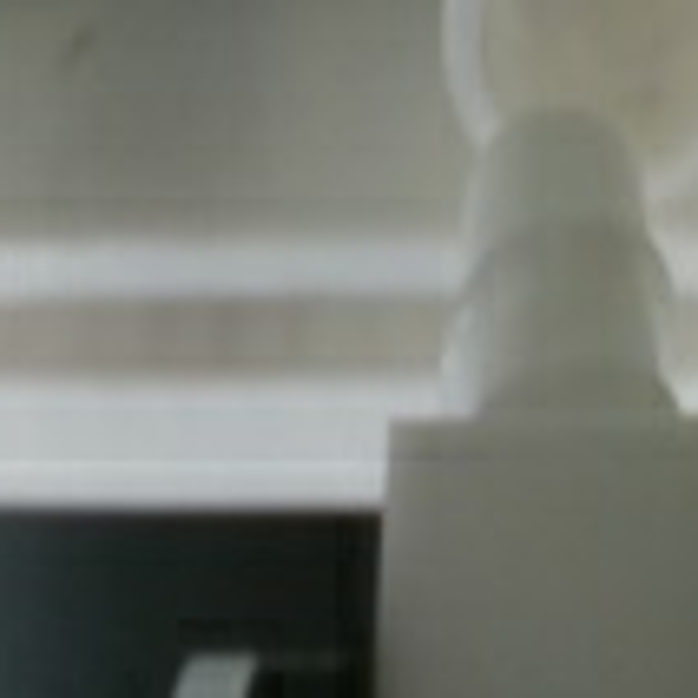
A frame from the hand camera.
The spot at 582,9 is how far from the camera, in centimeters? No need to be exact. The spot at 582,9 sits about 12 cm away.
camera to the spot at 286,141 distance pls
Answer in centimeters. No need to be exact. 13 cm, roughly.
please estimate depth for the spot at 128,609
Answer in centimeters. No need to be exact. 26 cm from the camera.
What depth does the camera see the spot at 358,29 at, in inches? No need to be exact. The depth is 5 in.
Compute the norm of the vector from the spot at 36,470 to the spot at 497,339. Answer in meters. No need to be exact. The distance is about 0.10 m.
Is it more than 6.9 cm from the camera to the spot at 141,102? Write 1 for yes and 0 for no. 1
